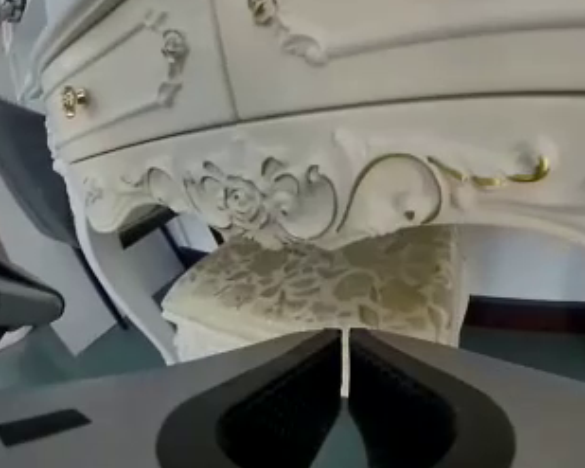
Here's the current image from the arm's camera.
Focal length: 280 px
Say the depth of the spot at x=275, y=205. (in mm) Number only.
178

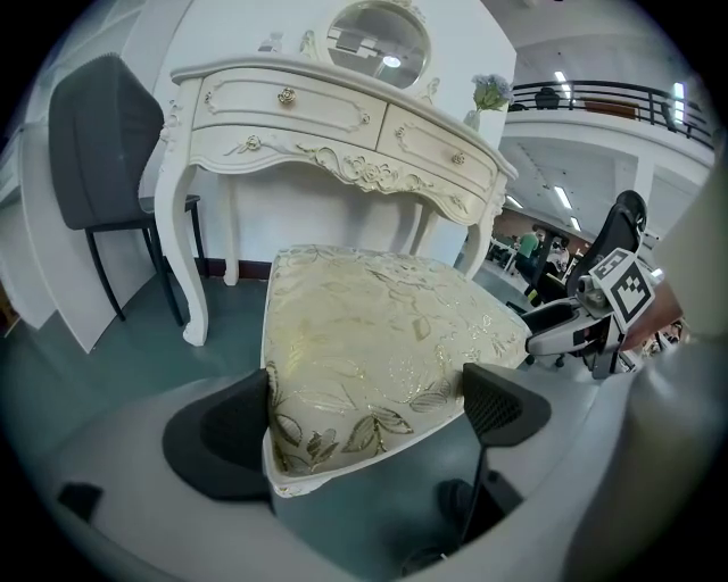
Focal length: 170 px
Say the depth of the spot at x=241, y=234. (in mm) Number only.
666

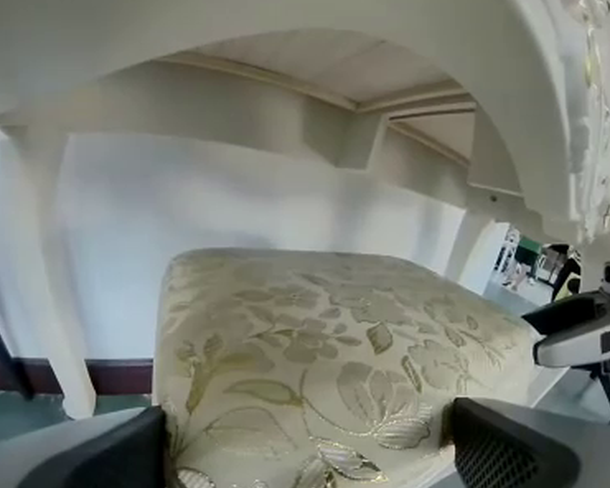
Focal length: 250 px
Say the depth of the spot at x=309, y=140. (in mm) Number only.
386

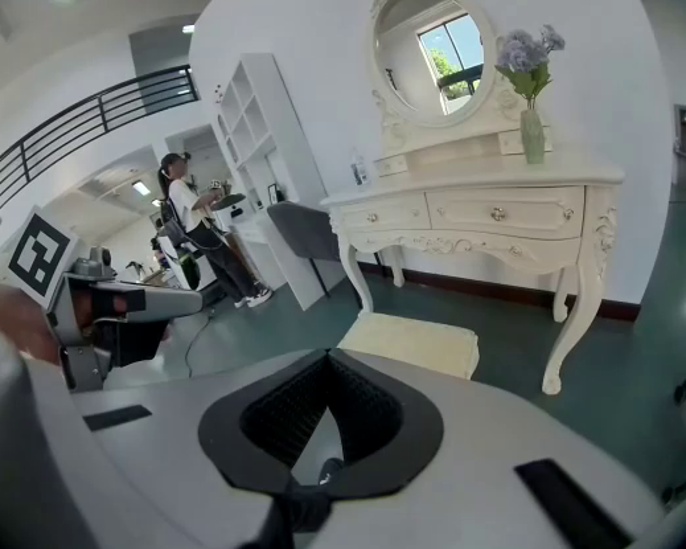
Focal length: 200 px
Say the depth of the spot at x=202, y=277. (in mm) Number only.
2015

